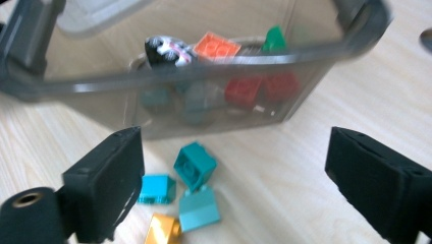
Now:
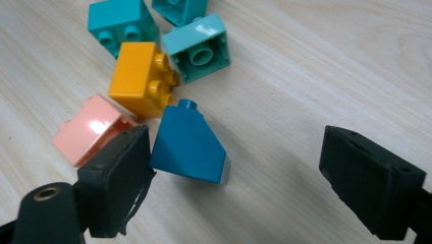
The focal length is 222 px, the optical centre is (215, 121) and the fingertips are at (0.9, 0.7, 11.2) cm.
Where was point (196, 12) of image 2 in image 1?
[203, 183]
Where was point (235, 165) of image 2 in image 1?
out of view
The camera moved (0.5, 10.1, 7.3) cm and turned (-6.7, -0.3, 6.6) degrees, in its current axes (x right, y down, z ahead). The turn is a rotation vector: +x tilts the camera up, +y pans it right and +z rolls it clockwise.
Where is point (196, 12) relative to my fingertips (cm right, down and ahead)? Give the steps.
Same point in image 1: (203, 183)
Lens distortion: small
Corrected for the turn = (203, 183) rotated by (6.7, 0.3, -6.6) degrees = (210, 157)
Disparity in y = 157 - 12 = 145 px
Pixels from centre = 157 - 121 = 36 px
Depth = (focal length · move down - pixels from centre · move ahead) / disparity = (222 · 10.1 - 36 · 7.3) / 145 = (2242.2 - 262.8) / 145 = 1979.4 / 145 = 13.7 cm
Right of the camera = (x - centre x) · depth / focal length = (196 - 215) · 13.7 / 222 = -1.2 cm
Down from the camera = (y - centre y) · depth / focal length = (12 - 121) · 13.7 / 222 = -6.7 cm
From the fingertips = (right, down, depth) - fingertips = (-1.2, -6.7, 13.7) - (0.9, 0.7, 11.2) = (-2.1, -7.4, 2.5) cm
Would the fingertips close on that exact spot? no
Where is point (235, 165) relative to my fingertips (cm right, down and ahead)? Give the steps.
Same point in image 1: out of view, so can't triangulate
Depth ≈ 11.9 cm
Right of the camera = (x - centre x) · depth / focal length = (235 - 215) · 11.9 / 222 = 1.1 cm
Down from the camera = (y - centre y) · depth / focal length = (165 - 121) · 11.9 / 222 = 2.4 cm
From the fingertips = (right, down, depth) - fingertips = (1.1, 2.4, 11.9) - (0.9, 0.7, 11.2) = (0.2, 1.7, 0.7) cm
Would the fingertips close on that exact spot? maybe
